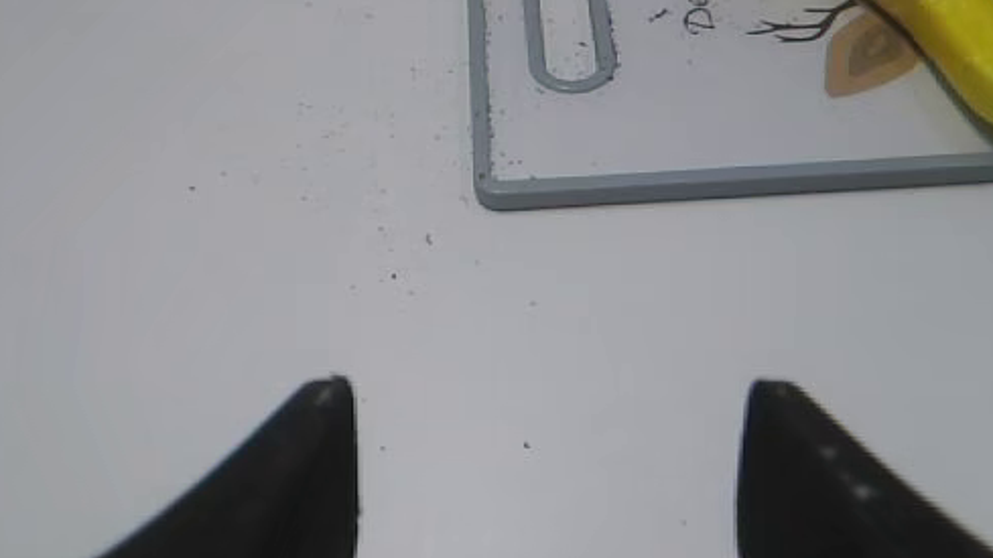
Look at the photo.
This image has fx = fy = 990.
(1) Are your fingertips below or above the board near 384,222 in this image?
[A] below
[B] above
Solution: [A] below
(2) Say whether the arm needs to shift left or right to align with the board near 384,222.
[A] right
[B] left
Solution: [B] left
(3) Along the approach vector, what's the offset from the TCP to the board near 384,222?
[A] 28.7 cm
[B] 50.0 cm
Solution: [A] 28.7 cm
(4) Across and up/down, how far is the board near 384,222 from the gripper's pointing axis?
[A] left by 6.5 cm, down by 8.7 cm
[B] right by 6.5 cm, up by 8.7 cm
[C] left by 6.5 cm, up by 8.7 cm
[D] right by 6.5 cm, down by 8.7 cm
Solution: [A] left by 6.5 cm, down by 8.7 cm
